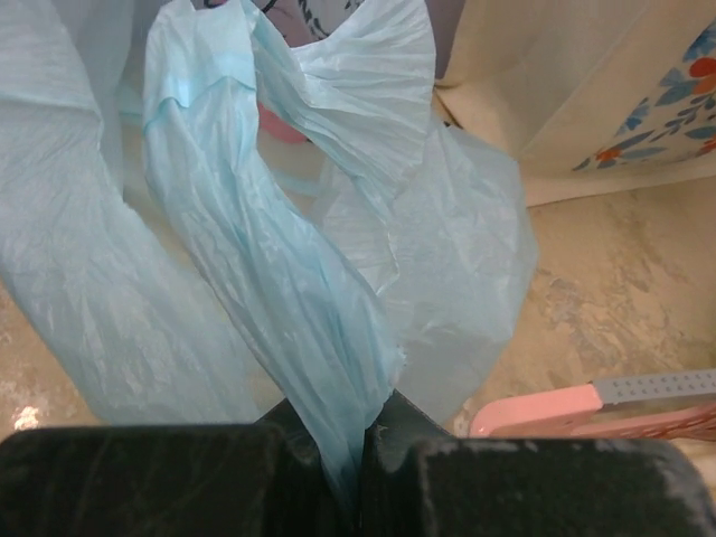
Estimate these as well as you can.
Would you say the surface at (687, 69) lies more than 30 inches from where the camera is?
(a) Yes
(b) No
(b)
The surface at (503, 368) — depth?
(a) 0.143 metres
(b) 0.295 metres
(b)
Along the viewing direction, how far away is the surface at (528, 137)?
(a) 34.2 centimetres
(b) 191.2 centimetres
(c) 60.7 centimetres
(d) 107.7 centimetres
(a)
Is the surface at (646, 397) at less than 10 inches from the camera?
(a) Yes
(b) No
(a)
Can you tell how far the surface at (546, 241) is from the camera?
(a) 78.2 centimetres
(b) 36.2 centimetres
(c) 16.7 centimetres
(b)
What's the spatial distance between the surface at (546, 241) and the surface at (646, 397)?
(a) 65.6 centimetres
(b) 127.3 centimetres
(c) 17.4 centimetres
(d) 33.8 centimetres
(c)
